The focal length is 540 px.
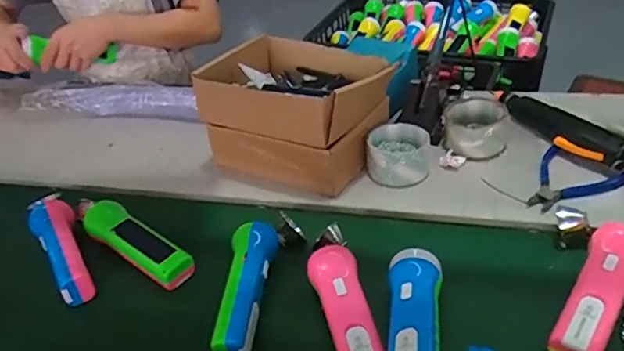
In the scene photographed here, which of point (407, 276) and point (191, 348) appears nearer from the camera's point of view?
point (407, 276)

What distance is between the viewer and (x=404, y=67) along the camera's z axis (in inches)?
34.75

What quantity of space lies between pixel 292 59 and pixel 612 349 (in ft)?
1.873

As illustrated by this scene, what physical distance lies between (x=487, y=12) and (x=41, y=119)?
1201mm

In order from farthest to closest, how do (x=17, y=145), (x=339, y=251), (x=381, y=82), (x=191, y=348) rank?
(x=17, y=145), (x=381, y=82), (x=191, y=348), (x=339, y=251)

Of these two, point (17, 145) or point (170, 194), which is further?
point (17, 145)

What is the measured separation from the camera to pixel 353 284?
1.783 feet

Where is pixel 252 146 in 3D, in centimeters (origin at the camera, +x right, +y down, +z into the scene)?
(-8.3, -4.0, 76.2)

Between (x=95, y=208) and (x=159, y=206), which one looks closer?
(x=95, y=208)

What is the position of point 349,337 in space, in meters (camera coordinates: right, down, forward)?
(0.035, 0.148, 0.499)

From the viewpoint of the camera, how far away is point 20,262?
694 mm

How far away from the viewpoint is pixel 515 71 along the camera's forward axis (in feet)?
4.704

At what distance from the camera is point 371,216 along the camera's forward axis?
681 mm

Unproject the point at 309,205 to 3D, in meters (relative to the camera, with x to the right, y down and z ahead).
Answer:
(-0.004, 0.039, 0.703)

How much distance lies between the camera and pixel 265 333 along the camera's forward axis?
2.085 feet

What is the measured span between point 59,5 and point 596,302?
1.220 m

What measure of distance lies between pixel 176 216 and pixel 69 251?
156 millimetres

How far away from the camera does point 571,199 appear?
0.666 meters

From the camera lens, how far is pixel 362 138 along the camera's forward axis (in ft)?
2.440

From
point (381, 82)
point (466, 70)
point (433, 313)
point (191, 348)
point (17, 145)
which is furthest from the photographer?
point (466, 70)

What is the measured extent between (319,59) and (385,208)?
0.279 m

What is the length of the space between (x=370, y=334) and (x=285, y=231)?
181 millimetres

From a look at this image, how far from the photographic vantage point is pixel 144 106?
3.164 feet
